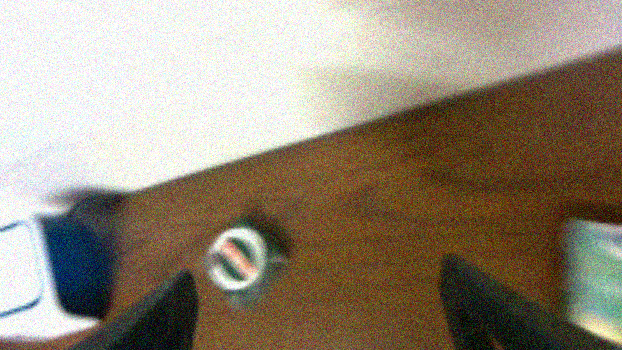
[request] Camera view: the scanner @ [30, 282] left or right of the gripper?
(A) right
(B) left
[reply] B
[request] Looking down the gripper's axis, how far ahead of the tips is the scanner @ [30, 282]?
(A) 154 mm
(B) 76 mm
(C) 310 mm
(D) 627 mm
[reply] A
